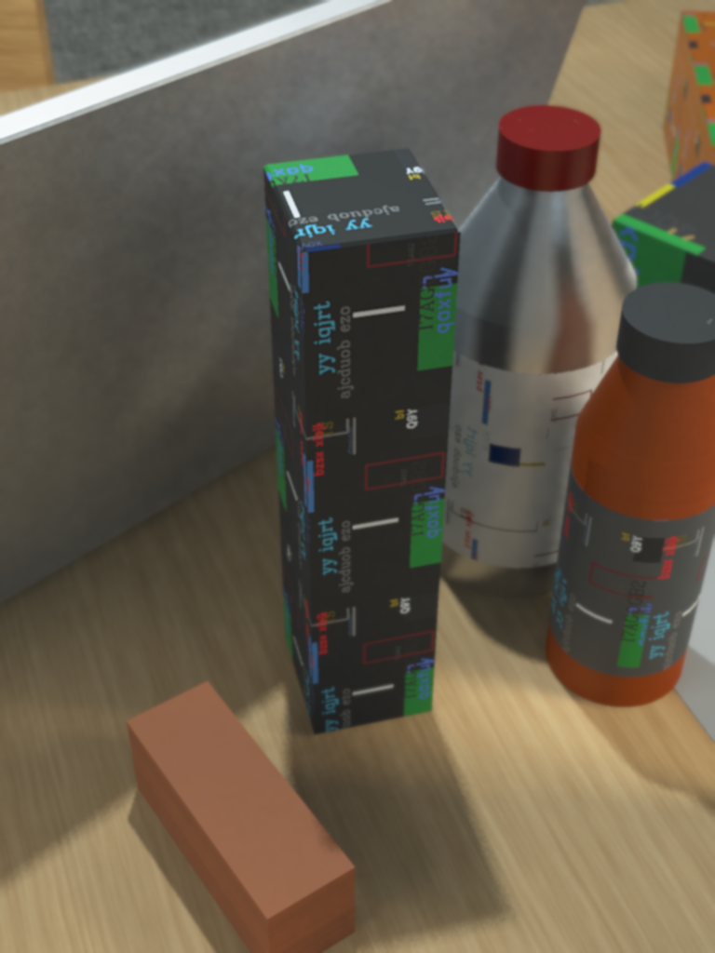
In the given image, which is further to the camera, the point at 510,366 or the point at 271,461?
the point at 271,461

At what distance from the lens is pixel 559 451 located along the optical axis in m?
0.436

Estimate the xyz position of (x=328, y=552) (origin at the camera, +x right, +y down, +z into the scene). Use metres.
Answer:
(-0.008, 0.021, 0.380)

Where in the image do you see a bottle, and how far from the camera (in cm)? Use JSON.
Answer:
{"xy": [639, 505], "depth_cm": 38.4}

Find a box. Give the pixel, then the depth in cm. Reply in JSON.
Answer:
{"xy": [361, 425], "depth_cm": 35.4}

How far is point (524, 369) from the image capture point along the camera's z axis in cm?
41.4

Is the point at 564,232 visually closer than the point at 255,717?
Yes

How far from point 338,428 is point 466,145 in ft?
0.565

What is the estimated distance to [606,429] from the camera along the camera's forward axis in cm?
38.2

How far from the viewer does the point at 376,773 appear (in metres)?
0.420

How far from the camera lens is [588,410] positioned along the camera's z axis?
391 millimetres

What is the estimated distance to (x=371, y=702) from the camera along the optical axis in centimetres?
42.7

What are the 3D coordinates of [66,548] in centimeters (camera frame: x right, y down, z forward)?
(-10.3, 2.6, 48.0)

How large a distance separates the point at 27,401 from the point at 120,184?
0.076 m

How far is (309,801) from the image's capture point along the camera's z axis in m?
0.412

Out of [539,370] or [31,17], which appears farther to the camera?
[31,17]

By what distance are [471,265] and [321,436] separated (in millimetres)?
90

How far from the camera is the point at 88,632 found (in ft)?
1.526

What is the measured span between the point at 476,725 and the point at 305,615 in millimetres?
72
